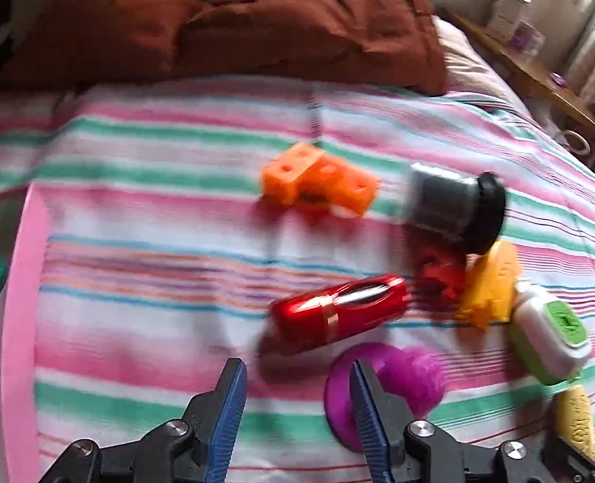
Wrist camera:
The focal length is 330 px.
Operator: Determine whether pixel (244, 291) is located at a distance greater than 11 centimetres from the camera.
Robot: Yes.
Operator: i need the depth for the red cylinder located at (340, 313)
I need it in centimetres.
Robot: Around 13.7 centimetres.
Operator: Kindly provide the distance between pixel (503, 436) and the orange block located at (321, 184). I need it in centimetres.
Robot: Somewhere around 18.7 centimetres.
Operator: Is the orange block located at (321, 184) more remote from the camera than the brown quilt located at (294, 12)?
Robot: No.
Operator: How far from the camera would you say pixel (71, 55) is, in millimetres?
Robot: About 195 millimetres.
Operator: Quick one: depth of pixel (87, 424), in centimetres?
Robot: It's roughly 10.1 centimetres from the lens.
